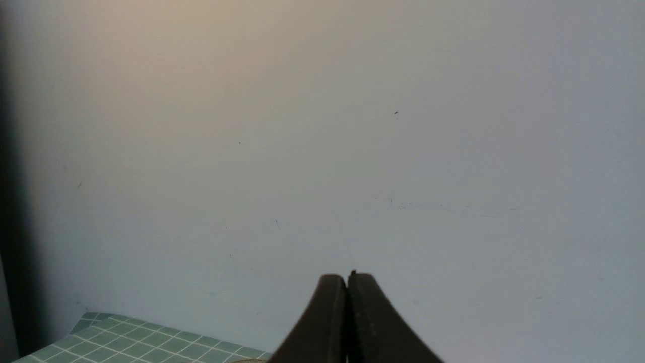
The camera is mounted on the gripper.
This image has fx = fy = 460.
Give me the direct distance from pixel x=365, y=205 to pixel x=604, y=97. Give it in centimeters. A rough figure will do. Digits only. 28
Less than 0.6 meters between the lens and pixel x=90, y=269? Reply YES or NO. NO
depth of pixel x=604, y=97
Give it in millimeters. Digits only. 434
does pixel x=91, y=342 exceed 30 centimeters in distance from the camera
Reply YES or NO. YES
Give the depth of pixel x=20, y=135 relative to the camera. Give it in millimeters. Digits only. 844
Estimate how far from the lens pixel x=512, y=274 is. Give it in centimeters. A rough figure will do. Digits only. 51
